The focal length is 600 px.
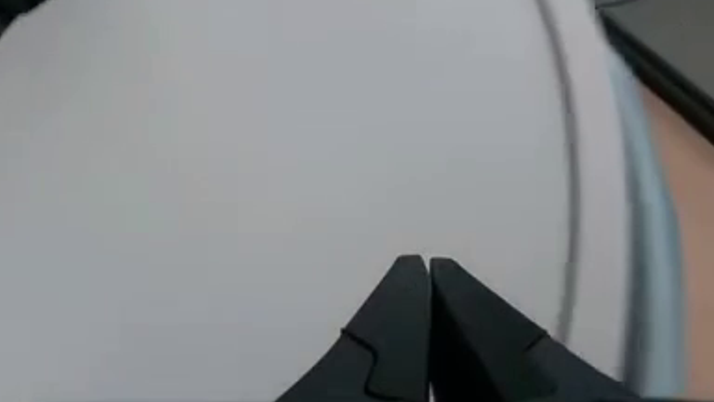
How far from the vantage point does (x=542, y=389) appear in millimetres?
62

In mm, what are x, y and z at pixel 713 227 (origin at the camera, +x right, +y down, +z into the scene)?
(273, 21, 459)

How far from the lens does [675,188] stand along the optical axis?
47.9 centimetres

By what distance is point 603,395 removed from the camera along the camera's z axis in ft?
0.198

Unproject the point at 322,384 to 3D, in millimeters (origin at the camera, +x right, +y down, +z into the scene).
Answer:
(-4, 19, 64)

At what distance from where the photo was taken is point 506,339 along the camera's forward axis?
0.241 feet

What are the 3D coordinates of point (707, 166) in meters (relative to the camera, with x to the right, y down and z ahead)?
(0.284, -0.028, 0.484)

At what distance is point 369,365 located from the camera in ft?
0.221

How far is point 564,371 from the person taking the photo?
0.215 ft

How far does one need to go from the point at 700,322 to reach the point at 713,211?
9.3 centimetres

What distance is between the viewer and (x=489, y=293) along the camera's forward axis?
0.290 feet

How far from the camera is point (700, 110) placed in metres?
0.499

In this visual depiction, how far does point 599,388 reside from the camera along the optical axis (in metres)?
0.062
